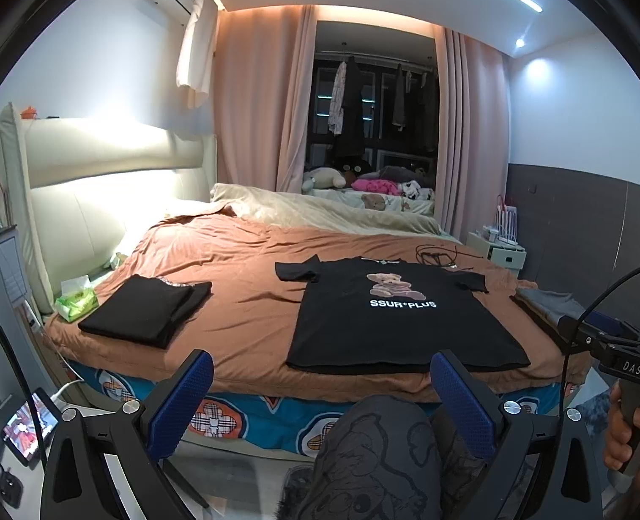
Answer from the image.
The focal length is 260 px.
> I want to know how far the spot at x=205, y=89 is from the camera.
Around 1.4m.
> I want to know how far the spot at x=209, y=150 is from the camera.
Around 1.7m.
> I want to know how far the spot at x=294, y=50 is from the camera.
Around 1.4m.
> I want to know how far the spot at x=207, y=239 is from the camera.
Around 1.0m.
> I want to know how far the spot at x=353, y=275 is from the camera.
Around 0.9m.
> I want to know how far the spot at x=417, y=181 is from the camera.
Around 2.1m.
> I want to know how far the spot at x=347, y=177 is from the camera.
It's 2.3m away.
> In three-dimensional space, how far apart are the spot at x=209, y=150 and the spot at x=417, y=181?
I'd say 1.8m.
